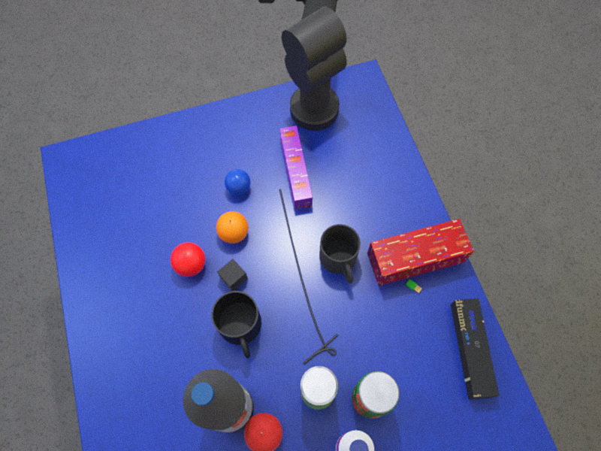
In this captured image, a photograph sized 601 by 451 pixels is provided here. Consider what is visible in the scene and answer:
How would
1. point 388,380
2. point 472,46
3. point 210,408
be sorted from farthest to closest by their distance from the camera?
1. point 472,46
2. point 388,380
3. point 210,408

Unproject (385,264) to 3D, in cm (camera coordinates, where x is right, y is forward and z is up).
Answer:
(17.2, 105.5, -7.8)

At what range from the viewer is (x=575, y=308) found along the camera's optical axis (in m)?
1.88

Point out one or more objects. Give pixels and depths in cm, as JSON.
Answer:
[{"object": "box", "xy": [474, 349], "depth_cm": 101.8}]

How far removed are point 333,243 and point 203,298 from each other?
0.988 feet

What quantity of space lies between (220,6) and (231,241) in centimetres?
172.5

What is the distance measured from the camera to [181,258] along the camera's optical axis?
106.9 centimetres

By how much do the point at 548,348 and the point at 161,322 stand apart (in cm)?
138.9

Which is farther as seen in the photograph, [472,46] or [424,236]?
[472,46]

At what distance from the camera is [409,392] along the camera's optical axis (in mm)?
1025

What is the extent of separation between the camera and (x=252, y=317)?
42.57 inches

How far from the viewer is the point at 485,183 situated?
2.08 m

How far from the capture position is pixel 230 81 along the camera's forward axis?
2285mm

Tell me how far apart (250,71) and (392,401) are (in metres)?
1.76

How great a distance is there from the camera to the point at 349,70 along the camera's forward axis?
4.362 feet

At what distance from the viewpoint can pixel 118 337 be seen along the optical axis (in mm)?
1072

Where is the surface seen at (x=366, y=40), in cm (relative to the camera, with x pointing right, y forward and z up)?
(30.1, 236.6, 83.8)

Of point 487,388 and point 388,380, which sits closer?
point 388,380
